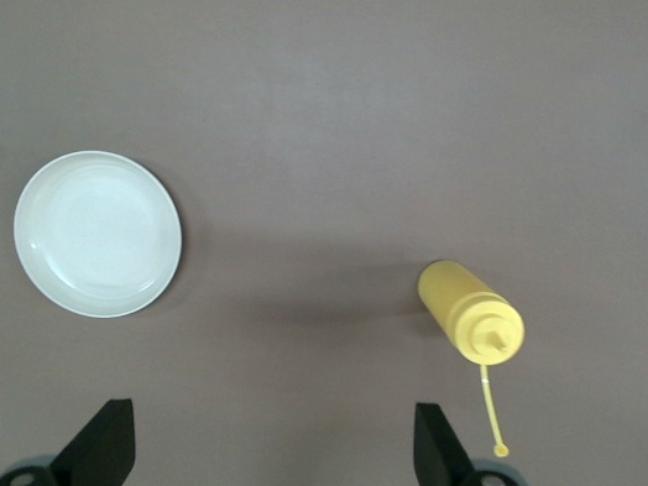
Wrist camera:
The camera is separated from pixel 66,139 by 558 millimetres.
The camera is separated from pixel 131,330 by 600 millimetres.
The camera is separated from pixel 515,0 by 537 millimetres.
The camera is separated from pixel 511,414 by 625 millimetres.
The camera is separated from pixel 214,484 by 638 millimetres.
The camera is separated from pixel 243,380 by 613 millimetres.
